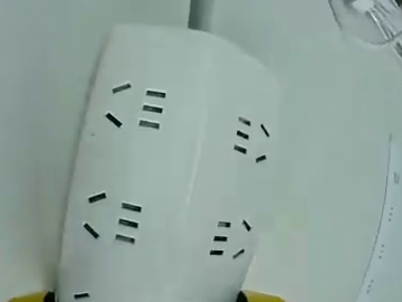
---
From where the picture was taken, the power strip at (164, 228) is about 8.4 centimeters away.
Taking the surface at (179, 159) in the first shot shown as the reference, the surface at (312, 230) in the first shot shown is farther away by 7.2 centimeters.
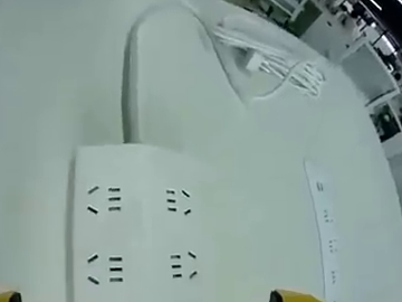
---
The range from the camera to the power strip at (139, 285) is 12.4 centimeters.
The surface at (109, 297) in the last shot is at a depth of 11.4 centimeters.
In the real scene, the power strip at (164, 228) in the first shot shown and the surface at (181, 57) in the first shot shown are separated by 7.3 centimeters, point to point.
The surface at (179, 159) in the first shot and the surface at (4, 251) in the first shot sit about 11.5 centimeters from each other.
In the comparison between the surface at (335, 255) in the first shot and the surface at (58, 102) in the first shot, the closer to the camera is the surface at (58, 102) in the first shot.
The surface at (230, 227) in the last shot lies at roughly 21.2 centimeters from the camera.
